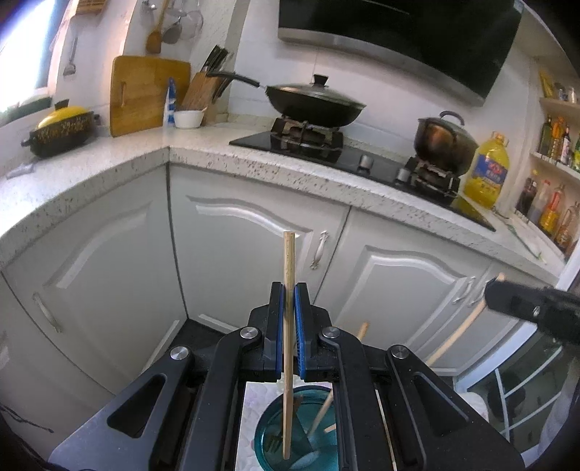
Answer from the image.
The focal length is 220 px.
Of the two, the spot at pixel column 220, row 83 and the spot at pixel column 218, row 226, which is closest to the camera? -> The spot at pixel column 218, row 226
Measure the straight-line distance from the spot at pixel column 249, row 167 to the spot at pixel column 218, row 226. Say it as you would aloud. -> Nineteen centimetres
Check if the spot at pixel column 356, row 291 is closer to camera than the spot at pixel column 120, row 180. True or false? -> False
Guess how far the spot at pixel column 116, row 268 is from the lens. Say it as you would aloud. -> Forty centimetres
